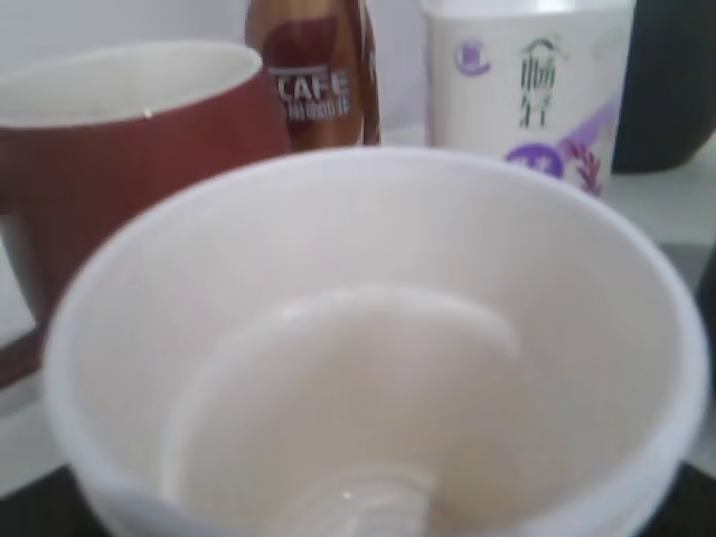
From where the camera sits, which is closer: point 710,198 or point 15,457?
point 15,457

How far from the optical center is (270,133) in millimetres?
152

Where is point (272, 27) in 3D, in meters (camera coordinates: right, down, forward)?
(-0.034, -0.088, 0.219)

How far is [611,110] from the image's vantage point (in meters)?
0.158

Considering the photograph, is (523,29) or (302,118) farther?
(302,118)

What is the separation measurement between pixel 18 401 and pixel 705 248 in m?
0.239

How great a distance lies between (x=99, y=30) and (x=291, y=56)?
12.7cm

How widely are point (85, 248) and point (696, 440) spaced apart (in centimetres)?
15.8

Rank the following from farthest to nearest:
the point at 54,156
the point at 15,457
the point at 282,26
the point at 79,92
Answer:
the point at 282,26 → the point at 79,92 → the point at 15,457 → the point at 54,156

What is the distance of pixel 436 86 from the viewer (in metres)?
0.161

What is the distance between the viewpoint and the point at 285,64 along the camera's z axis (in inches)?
8.71

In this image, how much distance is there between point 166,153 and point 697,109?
23.0 cm

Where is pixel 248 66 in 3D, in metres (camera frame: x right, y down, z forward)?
(-0.032, -0.053, 0.161)

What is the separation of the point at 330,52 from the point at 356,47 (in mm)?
12

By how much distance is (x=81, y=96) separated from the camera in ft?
0.586

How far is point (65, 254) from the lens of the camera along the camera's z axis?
139 millimetres

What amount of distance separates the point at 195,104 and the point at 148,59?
0.227ft

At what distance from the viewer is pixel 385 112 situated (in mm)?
337

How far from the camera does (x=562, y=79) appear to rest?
0.492 ft

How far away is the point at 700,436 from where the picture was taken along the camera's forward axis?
0.456ft

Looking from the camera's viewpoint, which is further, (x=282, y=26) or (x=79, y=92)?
(x=282, y=26)

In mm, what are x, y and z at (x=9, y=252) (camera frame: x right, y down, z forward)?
(-95, 1, 151)

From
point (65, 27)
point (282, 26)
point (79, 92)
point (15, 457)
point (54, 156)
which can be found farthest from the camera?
point (65, 27)
